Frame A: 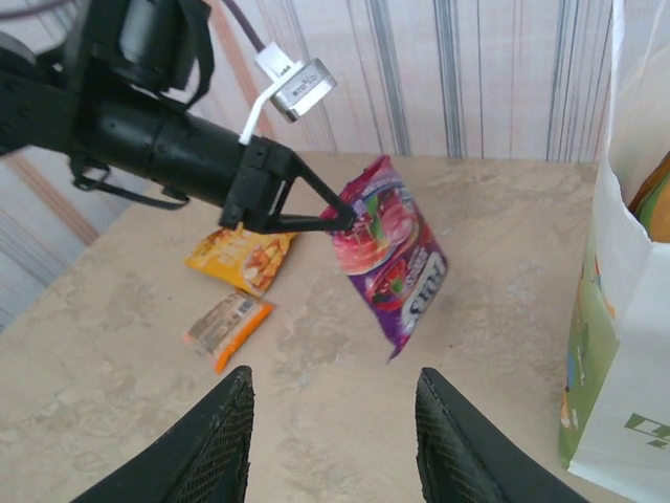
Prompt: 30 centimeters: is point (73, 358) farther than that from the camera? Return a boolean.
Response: True

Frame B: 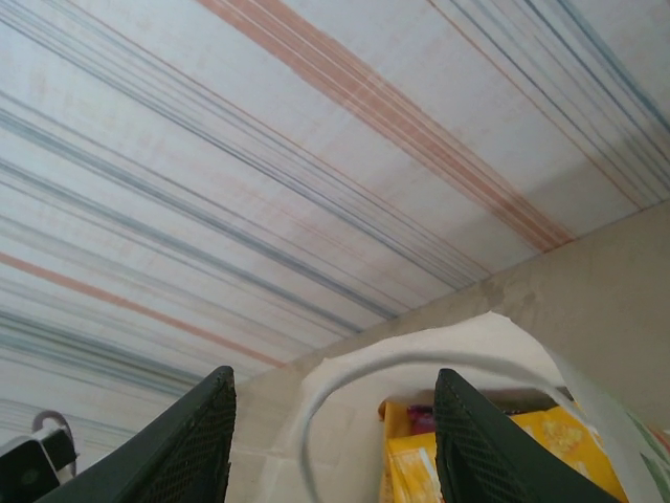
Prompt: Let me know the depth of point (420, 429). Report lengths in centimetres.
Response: It's roughly 27.0 centimeters from the lens.

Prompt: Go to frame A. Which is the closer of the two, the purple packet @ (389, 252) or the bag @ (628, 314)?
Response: The bag is in front.

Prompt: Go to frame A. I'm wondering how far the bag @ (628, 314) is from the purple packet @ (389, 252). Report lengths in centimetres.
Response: Just about 19.4 centimeters.

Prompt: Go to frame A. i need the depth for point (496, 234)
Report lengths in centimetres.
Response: I'd say 50.7 centimeters.

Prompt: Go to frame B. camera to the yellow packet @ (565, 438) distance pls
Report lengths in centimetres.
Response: The camera is 21.2 centimeters from the yellow packet @ (565, 438).

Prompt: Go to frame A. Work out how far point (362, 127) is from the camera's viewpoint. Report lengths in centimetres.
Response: The depth is 67.0 centimeters.

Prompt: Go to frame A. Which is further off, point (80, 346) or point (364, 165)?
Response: point (364, 165)

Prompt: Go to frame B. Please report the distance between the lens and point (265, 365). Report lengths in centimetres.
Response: Estimated at 90.7 centimeters.

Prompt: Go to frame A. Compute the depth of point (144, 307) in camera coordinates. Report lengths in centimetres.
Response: Around 60.0 centimeters.

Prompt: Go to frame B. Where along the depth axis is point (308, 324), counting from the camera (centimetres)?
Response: Point (308, 324) sits about 71.2 centimeters away.

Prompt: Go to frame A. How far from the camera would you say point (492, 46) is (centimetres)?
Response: I'd estimate 49.5 centimeters.

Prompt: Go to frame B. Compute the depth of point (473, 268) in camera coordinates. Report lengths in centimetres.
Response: Close to 51.8 centimeters.

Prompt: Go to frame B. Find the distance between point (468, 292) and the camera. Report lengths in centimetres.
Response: It's 54.1 centimeters away.

